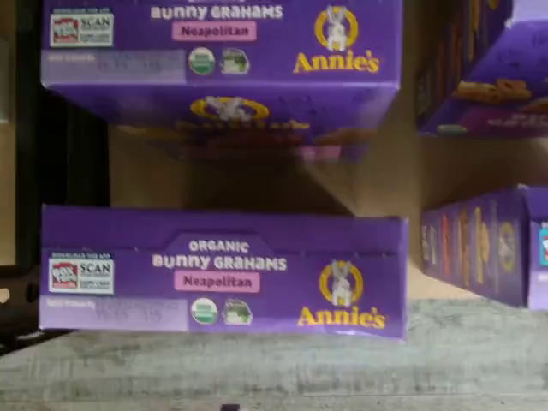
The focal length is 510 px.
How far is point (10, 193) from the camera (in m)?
0.42
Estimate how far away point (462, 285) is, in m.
0.27
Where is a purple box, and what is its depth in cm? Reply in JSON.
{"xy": [132, 270], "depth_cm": 19.1}
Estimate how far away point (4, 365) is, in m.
0.48
